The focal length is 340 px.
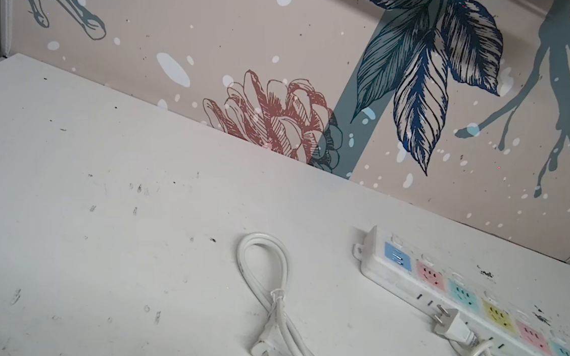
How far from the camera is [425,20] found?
1.923 ft

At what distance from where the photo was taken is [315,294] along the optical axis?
0.354 m

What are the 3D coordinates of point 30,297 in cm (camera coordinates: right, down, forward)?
(-17.8, 7.8, 20.8)

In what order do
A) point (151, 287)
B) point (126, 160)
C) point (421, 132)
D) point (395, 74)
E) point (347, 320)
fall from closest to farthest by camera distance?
point (151, 287)
point (347, 320)
point (126, 160)
point (395, 74)
point (421, 132)

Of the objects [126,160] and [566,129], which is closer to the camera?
[126,160]

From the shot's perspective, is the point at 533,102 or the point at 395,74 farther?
the point at 533,102

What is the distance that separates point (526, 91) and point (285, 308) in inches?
23.02

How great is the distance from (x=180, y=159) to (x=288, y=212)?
15.8cm

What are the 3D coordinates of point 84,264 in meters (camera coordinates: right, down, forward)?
(-0.162, 0.065, 0.249)

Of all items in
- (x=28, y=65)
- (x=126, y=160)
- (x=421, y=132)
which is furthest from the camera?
(x=421, y=132)

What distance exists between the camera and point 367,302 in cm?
38.4

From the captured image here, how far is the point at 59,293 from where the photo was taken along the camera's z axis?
22.1 cm

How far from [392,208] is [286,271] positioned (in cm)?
33.3

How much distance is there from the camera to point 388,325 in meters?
0.370

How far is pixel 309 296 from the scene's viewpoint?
1.138 feet

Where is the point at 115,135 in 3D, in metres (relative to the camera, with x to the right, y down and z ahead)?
(-0.218, -0.051, 0.415)

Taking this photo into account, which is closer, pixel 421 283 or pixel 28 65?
pixel 421 283

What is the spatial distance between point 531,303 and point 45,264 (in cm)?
65.9

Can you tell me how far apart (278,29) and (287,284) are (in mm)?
384

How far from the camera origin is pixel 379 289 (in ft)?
1.353

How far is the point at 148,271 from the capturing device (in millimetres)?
275

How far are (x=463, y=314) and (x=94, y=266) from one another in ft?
1.275

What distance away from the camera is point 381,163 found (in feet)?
2.261
